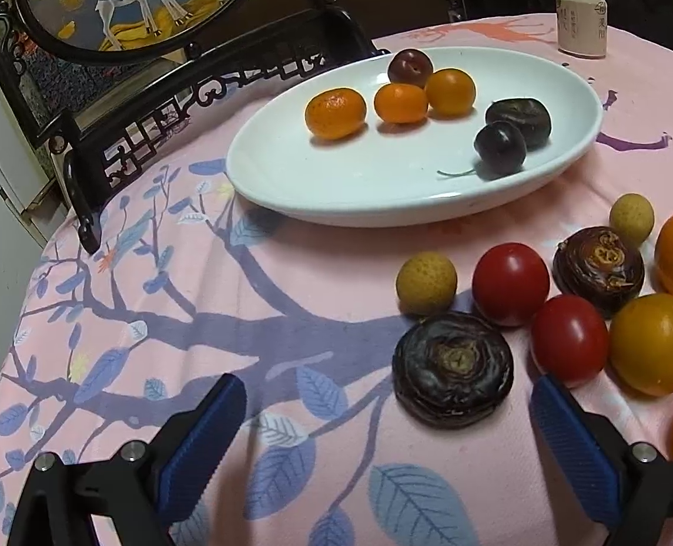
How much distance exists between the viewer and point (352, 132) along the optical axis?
24.9 centimetres

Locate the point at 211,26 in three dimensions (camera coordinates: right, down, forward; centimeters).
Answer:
(-14.6, -26.4, 30.9)

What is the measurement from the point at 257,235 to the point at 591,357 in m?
0.181

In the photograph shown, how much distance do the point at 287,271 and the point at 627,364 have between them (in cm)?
15.6

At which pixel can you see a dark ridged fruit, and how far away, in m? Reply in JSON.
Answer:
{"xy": [520, 117], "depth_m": 0.175}

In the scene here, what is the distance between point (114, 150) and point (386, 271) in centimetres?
35.0

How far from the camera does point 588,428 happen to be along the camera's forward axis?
6.8 centimetres

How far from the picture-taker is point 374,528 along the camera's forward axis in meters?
0.096

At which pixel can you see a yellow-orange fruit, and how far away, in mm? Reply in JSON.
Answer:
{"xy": [655, 343], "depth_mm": 78}

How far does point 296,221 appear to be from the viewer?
0.689 feet

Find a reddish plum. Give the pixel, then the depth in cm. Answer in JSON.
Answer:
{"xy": [409, 67], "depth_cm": 26.5}

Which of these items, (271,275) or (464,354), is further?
(271,275)

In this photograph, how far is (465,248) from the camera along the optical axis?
0.162m

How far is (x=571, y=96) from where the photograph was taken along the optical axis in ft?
0.614

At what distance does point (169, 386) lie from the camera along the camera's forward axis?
160 millimetres

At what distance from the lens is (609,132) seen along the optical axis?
0.190m

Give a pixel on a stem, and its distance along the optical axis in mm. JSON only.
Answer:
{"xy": [457, 175], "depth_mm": 186}

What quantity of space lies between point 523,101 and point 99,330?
31.8 centimetres

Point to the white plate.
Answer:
(582, 137)

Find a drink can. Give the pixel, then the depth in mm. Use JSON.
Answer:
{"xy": [582, 29], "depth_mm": 270}

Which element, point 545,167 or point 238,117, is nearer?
point 545,167

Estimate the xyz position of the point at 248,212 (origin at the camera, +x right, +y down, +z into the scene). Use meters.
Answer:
(-0.057, -0.038, 0.226)
